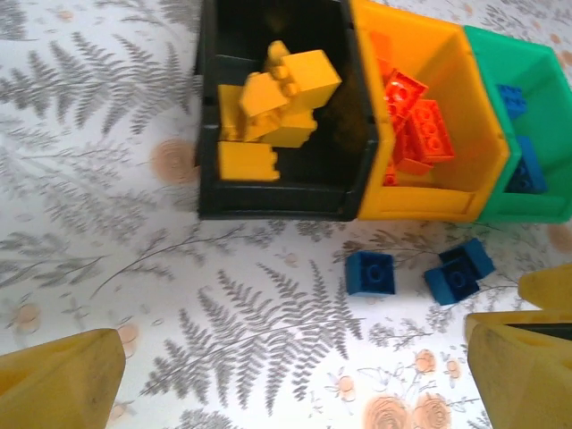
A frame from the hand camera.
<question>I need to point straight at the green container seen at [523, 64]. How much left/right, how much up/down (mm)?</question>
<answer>Right by 248 millimetres; up by 56 millimetres.</answer>
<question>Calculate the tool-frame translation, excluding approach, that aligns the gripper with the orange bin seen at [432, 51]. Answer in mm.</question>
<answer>Right by 137 millimetres; up by 69 millimetres.</answer>
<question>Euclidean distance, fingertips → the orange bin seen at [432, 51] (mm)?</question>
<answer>340 millimetres.</answer>
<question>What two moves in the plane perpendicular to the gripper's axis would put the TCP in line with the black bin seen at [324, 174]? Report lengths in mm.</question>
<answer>Right by 28 millimetres; down by 28 millimetres.</answer>
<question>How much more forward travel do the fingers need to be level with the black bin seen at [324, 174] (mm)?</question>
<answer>216 millimetres.</answer>
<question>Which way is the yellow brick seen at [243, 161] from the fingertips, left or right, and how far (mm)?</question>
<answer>Left by 35 millimetres.</answer>
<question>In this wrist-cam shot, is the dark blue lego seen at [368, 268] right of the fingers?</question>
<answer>Yep.</answer>
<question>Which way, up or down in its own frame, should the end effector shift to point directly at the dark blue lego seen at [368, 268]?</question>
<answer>Down.</answer>
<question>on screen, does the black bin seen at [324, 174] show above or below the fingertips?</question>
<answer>Above.</answer>
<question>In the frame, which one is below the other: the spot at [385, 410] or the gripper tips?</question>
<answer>The spot at [385, 410].</answer>
